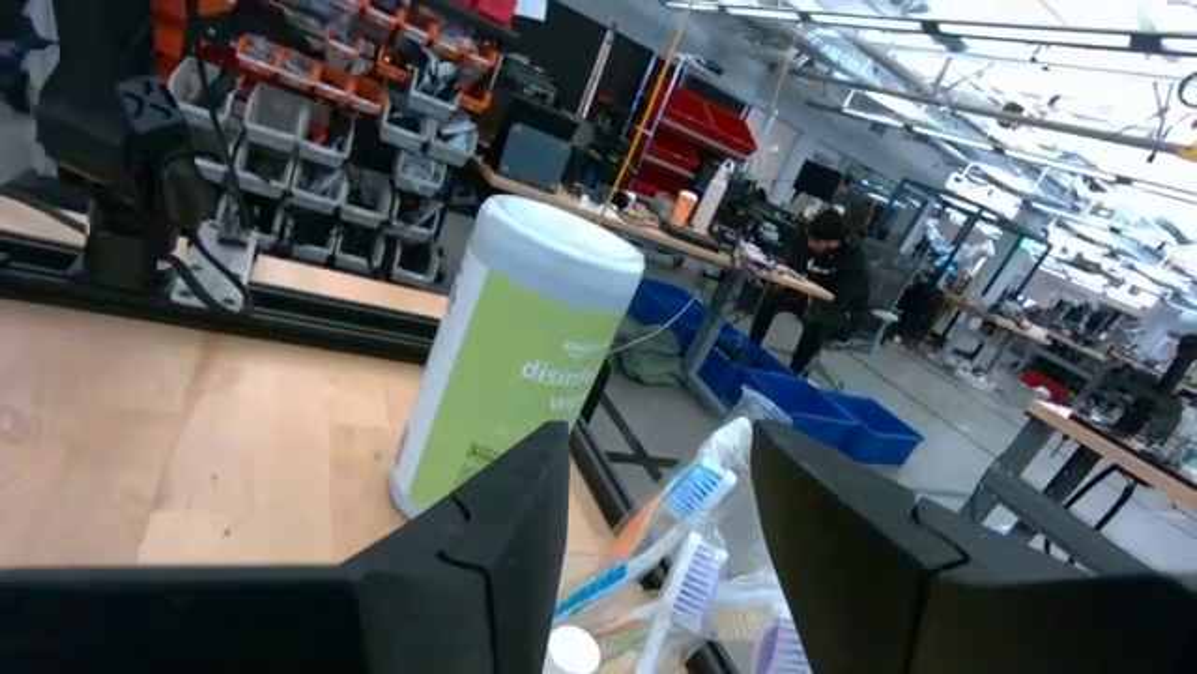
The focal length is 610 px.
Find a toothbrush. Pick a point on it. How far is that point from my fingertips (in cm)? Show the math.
Where the fingertips would meet: at (660, 442), depth ≈ 10.9 cm
Toothbrush: at (696, 573), depth ≈ 21.5 cm
Forward = object depth − fingertip depth = 21.5 − 10.9 = 10.6 cm
Right of the fingertips ≈ 2.3 cm
Down from the fingertips ≈ 6.5 cm
Straight-line distance = √(forward² + right² + down²) = √(10.6² + 2.3² + 6.5²) = 12.6 cm
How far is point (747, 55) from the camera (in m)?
5.100
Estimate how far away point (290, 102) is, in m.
1.809
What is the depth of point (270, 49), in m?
1.765
